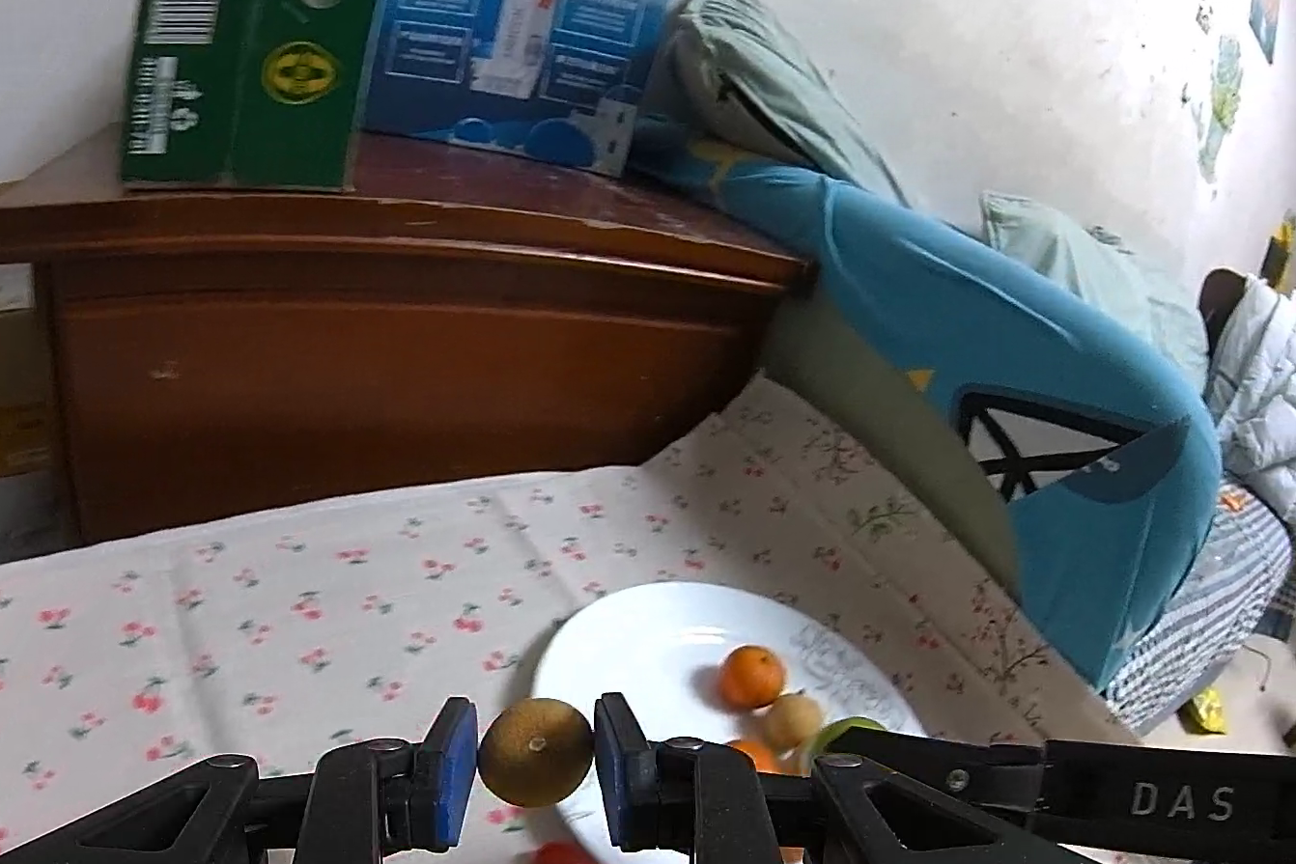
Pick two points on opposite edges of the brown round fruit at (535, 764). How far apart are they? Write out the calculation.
Real span ~ 2.3 cm
Endpoints: (535, 698), (535, 807)
Span in pixels = 807 - 698 = 109 px
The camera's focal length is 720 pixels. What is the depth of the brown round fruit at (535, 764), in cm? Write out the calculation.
Depth = focal length * real span / span in pixels = 720 * 2.3 / 109 = 15.2 cm
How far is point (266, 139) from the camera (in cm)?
27.5
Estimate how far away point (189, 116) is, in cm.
25.6
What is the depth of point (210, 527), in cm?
34.3
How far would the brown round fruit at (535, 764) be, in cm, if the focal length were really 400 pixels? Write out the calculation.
Depth = focal length * real span / span in pixels = 400 * 2.3 / 109 = 8.4 cm
